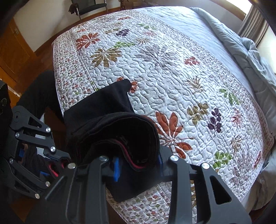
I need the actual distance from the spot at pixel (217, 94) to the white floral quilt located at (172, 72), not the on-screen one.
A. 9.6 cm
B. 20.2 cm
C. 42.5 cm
B. 20.2 cm

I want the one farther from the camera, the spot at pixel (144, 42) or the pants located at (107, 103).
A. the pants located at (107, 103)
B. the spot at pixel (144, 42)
B. the spot at pixel (144, 42)

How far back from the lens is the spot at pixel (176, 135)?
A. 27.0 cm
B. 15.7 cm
A. 27.0 cm

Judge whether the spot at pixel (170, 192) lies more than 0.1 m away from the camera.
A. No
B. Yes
B. Yes

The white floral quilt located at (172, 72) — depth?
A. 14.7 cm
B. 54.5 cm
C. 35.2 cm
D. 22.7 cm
C. 35.2 cm

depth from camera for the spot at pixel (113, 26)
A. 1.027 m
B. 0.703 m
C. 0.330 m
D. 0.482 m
D. 0.482 m

